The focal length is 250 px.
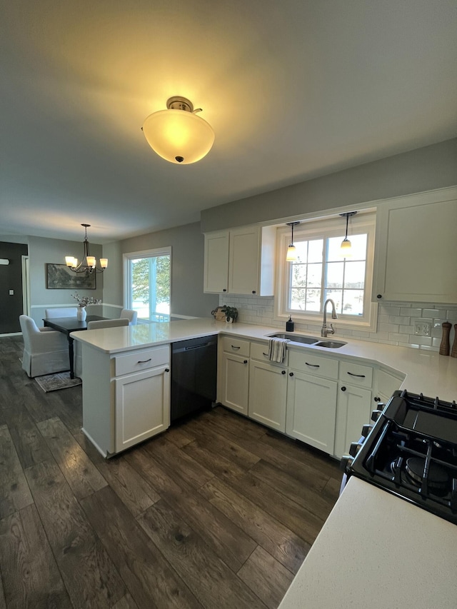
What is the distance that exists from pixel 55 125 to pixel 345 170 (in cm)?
217

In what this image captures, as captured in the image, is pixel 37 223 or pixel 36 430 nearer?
pixel 36 430

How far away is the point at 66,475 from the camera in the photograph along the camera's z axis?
70.9 inches

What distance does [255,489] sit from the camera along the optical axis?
172 centimetres

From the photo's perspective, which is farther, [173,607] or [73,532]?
[73,532]

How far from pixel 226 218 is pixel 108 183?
132 cm

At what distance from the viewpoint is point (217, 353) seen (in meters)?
2.73

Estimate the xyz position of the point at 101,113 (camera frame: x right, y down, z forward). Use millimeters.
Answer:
(-755, -1136, 1490)

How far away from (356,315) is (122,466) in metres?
2.39

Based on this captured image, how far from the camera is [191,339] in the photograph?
2.42m

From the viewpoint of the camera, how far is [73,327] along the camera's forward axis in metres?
3.55

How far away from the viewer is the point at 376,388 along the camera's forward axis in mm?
1757

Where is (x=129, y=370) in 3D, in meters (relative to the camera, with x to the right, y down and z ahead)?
(-0.77, 0.52, 1.96)

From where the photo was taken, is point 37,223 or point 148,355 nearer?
point 148,355

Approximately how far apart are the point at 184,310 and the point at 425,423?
3.62 meters

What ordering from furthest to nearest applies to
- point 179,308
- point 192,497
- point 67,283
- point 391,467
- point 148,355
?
1. point 67,283
2. point 179,308
3. point 148,355
4. point 192,497
5. point 391,467

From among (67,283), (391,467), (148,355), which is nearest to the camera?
(391,467)

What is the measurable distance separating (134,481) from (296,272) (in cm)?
244

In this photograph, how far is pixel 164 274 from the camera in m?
4.72

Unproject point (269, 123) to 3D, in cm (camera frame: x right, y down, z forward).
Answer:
(25, -113, 155)

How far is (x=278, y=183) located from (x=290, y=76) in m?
1.26

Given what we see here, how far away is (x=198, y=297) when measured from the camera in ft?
13.0

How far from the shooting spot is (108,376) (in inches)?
73.5
